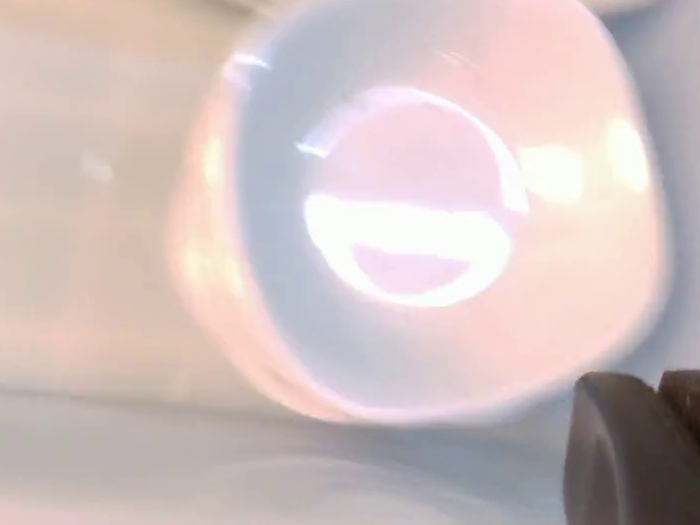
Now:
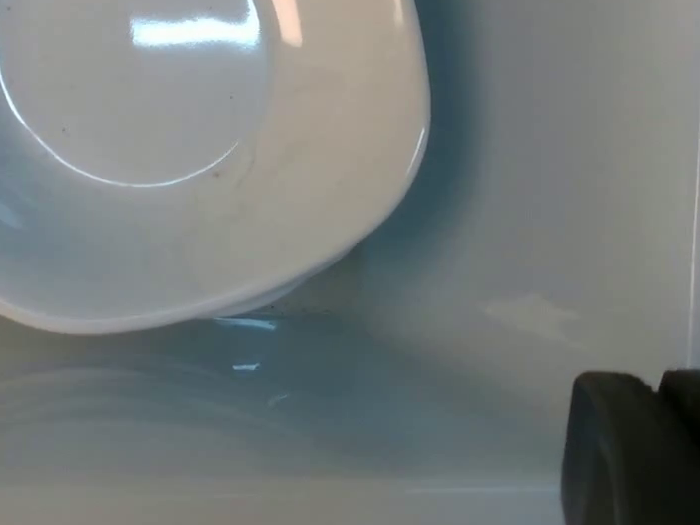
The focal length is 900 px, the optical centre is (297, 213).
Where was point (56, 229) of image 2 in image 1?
[350, 334]
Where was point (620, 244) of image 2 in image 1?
out of view
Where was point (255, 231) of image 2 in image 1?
[511, 351]
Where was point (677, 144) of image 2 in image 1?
out of view
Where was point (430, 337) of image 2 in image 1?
hidden
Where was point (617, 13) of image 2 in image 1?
out of view
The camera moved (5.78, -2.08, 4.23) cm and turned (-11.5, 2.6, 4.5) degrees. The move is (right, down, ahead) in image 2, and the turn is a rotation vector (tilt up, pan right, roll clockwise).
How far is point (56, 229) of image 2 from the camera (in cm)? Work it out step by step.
Match in image 1: (350, 334)
Lens distortion: small
Without the rotation = (350, 334) rotated by (11.5, -2.6, -4.5) degrees = (311, 150)
Disparity in x = 311 - 56 = 255 px
Pixels from centre = 311 - 297 = 14 px
Depth = (focal length · move right - pixels from centre · move ahead) / disparity = (900 · 5.78 - 14 · 4.23) / 255 = (5202 - 59.22) / 255 = 5142.78 / 255 = 20.2 cm
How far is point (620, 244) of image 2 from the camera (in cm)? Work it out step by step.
Match in image 1: out of view, so can't triangulate
Depth ≈ 19.4 cm
